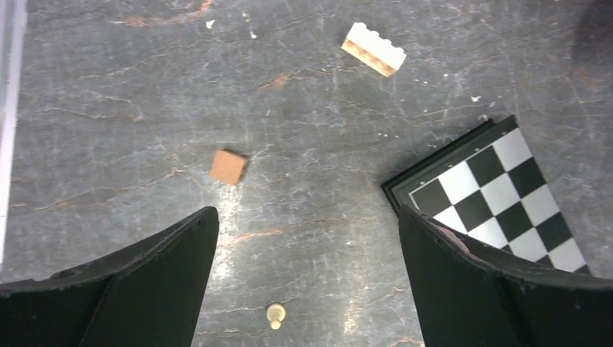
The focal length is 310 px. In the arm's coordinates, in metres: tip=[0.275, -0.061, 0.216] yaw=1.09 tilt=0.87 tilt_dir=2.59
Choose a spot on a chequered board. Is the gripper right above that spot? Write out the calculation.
Chequered board: at (483, 195)
Where the gripper would land: (294, 188)
Gap right in the image ≈ 0.205 m
Gap up in the image ≈ -0.009 m
Image right, in the arm's axes = (cos(yaw), sin(yaw)) = (cos(1.09), sin(1.09)) = (0.462, 0.887)
Image up, in the arm's axes = (-sin(yaw), cos(yaw)) = (-0.887, 0.462)
Move = gap right × image right + gap up × image up = 0.205 × (0.462, 0.887) + (-0.009) × (-0.887, 0.462) = (0.103, 0.178) m
Goal = tip + move = (0.275, -0.061) + (0.103, 0.178) = (0.378, 0.117) m
Distance to move = √(0.103² + 0.178²) = 0.206 m
Lined up (within 0.02 m)? 0.206 ≥ 0.02, so no
